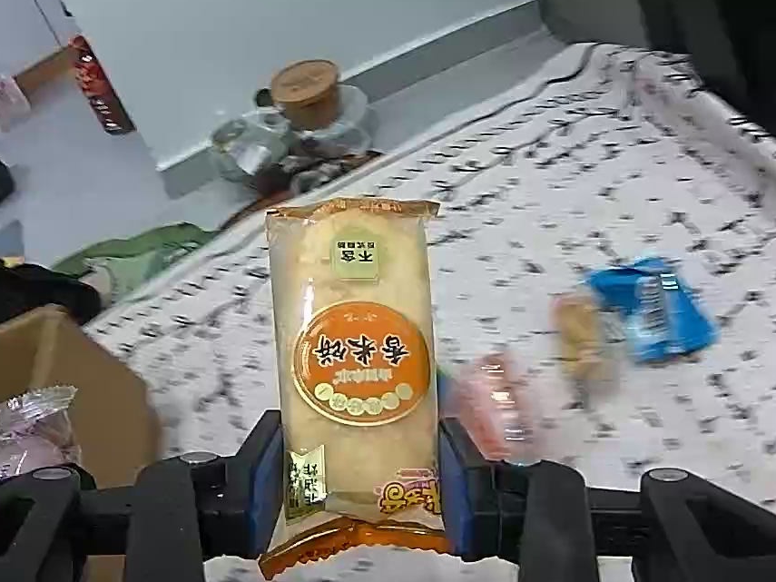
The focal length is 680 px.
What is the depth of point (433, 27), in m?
1.40
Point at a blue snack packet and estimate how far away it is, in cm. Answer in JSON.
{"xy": [663, 320], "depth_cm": 28.0}
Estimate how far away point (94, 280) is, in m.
1.29
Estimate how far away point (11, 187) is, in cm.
172.1
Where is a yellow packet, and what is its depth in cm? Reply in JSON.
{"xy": [346, 260], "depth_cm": 14.9}
